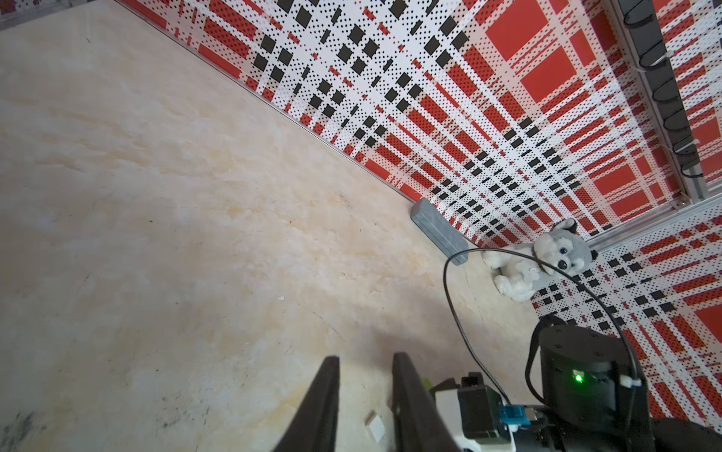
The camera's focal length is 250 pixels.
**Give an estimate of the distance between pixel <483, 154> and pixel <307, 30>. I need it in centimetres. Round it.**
44 cm

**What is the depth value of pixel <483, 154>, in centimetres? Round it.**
59 cm

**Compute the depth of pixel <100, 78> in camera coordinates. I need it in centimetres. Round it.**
28 cm

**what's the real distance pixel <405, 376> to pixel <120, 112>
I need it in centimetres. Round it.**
38 cm

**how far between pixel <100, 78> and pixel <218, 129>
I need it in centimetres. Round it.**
12 cm

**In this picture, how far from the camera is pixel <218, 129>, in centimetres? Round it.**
35 cm

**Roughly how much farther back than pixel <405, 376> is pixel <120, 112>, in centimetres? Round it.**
20 cm

